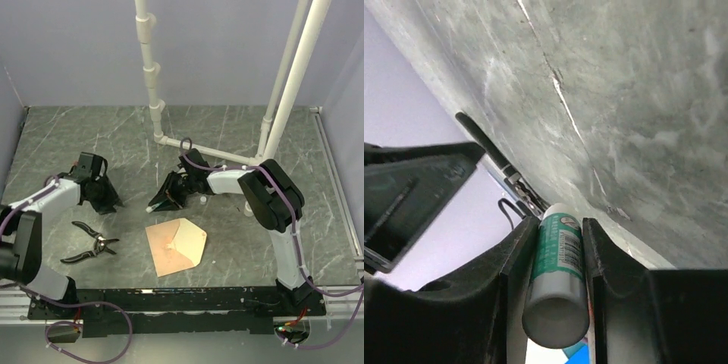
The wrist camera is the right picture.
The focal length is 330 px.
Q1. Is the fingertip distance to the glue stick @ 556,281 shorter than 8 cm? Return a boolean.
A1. true

